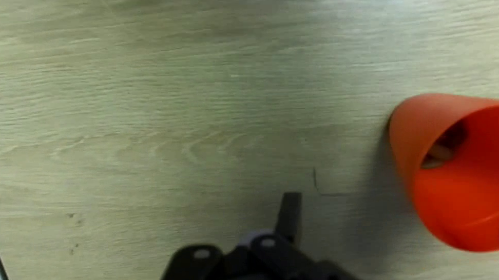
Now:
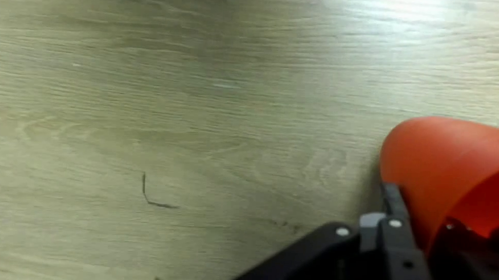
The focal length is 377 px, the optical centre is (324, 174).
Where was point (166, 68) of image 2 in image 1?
[326, 62]
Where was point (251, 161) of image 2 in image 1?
hidden
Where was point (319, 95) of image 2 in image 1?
[480, 60]
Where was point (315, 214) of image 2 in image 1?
hidden
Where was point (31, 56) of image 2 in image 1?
[188, 75]
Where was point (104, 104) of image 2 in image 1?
[268, 110]
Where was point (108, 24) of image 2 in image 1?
[264, 29]
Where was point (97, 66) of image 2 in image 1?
[257, 73]
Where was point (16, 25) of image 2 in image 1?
[169, 47]
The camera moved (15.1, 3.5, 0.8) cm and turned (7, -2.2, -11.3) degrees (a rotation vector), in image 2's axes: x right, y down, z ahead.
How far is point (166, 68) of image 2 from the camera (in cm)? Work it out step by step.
In image 1: (326, 62)
Lens distortion: small
Without the rotation = (326, 62) rotated by (-7, 2.2, 11.3) degrees = (357, 114)
Parallax in x = 357 - 166 = 191 px
Pixels from centre = 357 - 324 = 33 px
Depth = (focal length * move right - pixels from centre * move ahead) / parallax = (377 * 15.1 - 33 * 0.8) / 191 = (5692.7 - 26.4) / 191 = 5666.3 / 191 = 29.7 cm
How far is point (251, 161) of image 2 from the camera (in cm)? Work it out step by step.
In image 1: hidden, so can't triangulate
Estimated depth ≈ 30.9 cm
